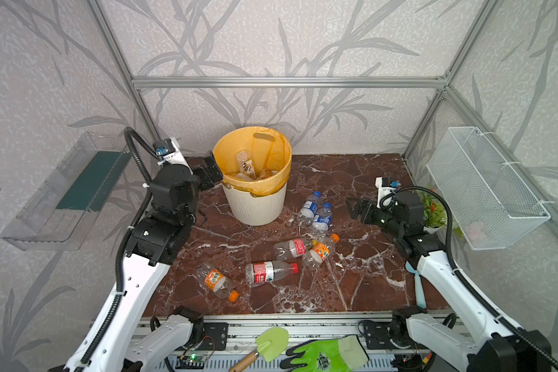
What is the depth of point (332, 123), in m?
1.138
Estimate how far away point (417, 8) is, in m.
0.798
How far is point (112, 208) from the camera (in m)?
0.889
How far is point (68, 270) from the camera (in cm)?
70.4
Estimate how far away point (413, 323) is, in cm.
62.2
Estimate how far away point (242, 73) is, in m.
0.952
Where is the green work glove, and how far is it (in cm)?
(315, 361), 69.7 cm
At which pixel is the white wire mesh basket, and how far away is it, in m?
(499, 214), 0.619 m
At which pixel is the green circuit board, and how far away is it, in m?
(191, 358), 0.719 m
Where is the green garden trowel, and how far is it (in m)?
(270, 342), 0.732 m
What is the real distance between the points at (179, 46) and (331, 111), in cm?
63.6
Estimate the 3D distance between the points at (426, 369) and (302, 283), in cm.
40.0
